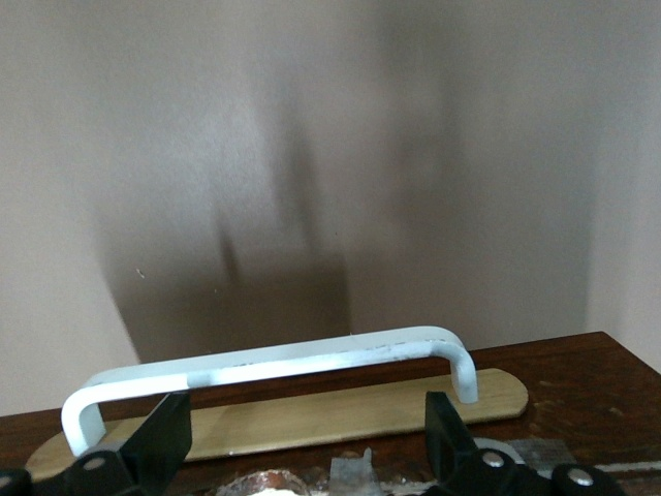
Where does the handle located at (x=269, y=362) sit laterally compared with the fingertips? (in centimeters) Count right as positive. -1.5
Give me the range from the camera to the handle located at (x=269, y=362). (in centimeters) 15.9
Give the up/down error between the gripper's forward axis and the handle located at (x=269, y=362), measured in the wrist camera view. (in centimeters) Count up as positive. +1.9
